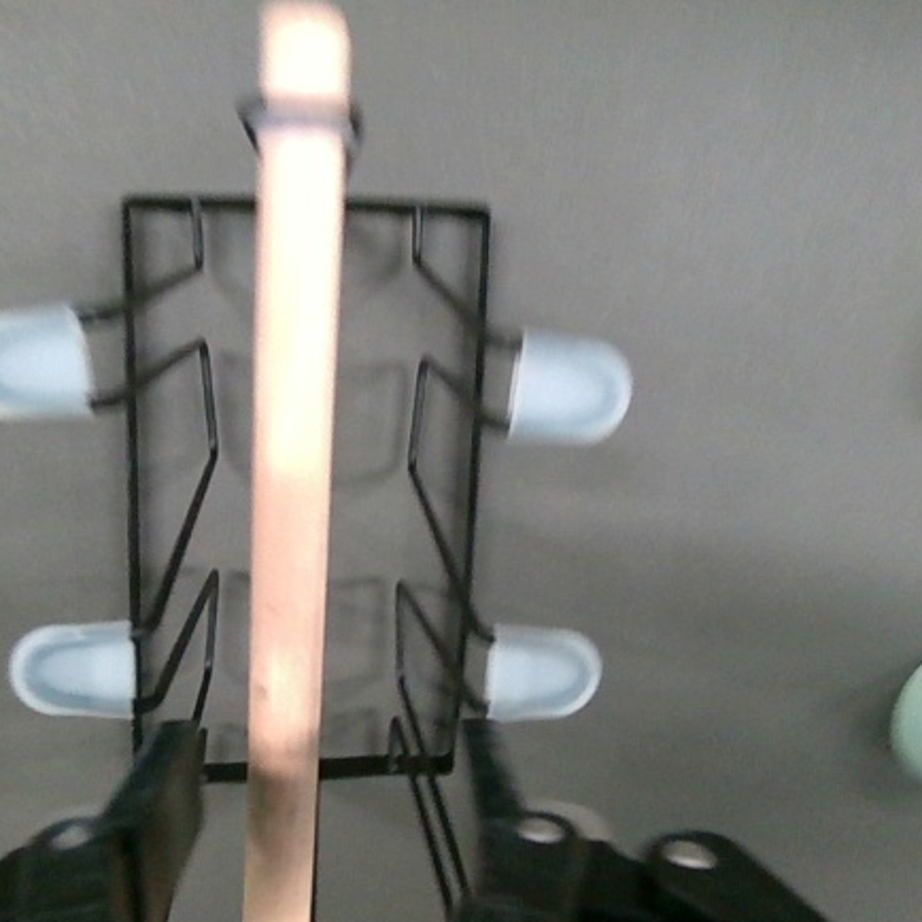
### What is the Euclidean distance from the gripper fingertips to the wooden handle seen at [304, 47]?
14.0 centimetres.

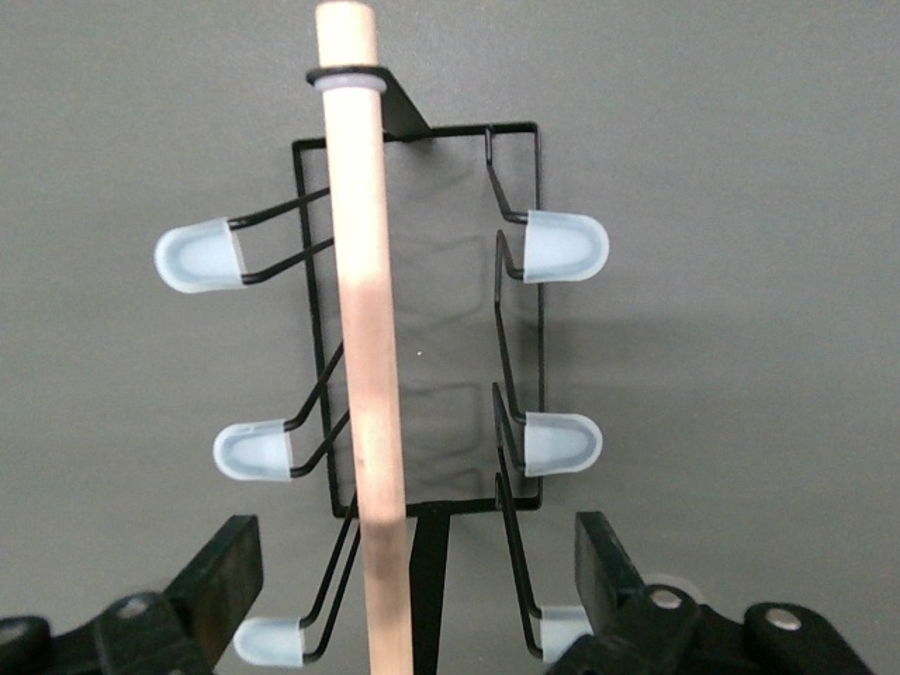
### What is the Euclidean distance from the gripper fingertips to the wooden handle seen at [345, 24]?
14.1 centimetres.

